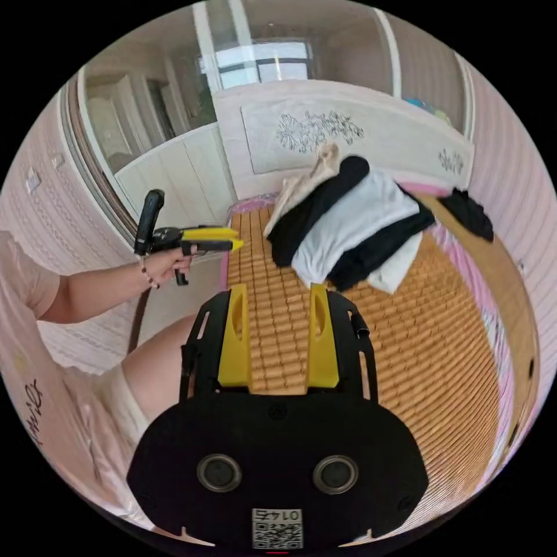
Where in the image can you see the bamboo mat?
(406, 371)

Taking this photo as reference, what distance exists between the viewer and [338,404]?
45mm

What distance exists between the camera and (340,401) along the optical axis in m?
0.046

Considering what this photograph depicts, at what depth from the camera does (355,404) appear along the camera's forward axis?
0.044 metres

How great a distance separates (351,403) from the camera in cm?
4.4

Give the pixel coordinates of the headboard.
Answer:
[348,133]
